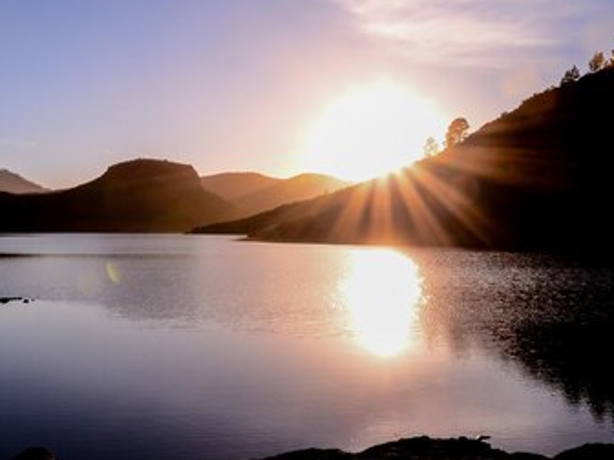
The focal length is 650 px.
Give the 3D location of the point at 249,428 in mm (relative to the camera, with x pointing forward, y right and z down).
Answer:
(31100, -2805, 9465)

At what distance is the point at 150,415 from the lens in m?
32.6

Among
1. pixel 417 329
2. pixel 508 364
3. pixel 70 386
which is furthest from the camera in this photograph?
pixel 417 329

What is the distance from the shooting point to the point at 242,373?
42.3 meters

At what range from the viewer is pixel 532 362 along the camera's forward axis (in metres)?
46.7

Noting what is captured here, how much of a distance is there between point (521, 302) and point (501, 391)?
40868mm

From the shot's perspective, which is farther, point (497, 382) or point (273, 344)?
point (273, 344)

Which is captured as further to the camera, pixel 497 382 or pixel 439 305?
pixel 439 305

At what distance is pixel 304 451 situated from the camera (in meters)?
25.9

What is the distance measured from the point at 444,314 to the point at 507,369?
2571 cm

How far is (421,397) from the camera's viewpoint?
38220 mm

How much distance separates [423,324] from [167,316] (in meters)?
26.1

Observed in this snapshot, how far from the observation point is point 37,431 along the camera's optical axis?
29416 millimetres

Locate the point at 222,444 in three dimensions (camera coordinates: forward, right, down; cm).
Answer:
(2858, -379, 947)

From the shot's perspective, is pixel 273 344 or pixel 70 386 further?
pixel 273 344

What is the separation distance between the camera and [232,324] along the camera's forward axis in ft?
209

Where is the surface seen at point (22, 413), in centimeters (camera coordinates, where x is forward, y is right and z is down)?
(3236, -1477, 962)

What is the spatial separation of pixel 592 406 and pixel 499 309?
37.5 m

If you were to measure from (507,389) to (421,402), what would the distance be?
5879 millimetres

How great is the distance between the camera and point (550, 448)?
2984 cm

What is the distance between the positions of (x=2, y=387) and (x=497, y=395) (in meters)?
28.9

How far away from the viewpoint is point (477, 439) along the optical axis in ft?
97.3

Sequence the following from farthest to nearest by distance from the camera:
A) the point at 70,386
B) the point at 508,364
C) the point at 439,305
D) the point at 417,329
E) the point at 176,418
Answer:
1. the point at 439,305
2. the point at 417,329
3. the point at 508,364
4. the point at 70,386
5. the point at 176,418
